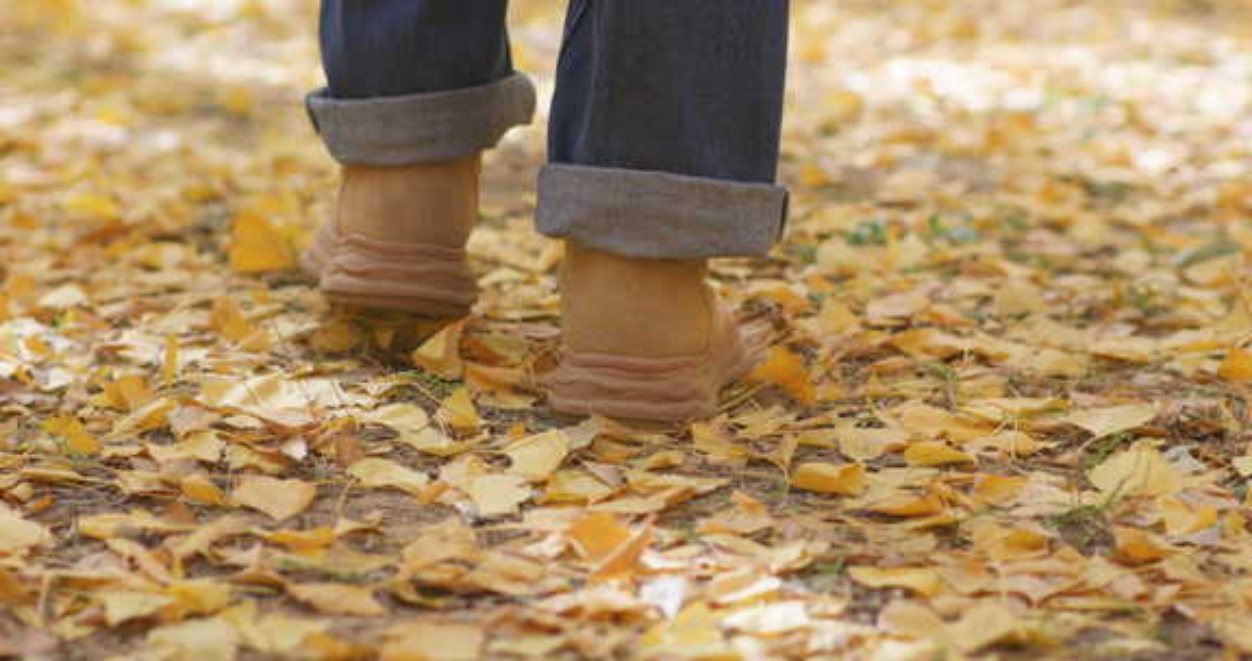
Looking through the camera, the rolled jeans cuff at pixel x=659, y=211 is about 1.50 m away.
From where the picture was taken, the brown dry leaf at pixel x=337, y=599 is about 1.30 m away.
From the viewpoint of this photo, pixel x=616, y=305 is 1.55 m away.
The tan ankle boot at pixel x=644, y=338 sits 1.56 m from the camera.
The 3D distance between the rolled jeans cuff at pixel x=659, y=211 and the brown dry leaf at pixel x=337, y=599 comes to 0.36 m.
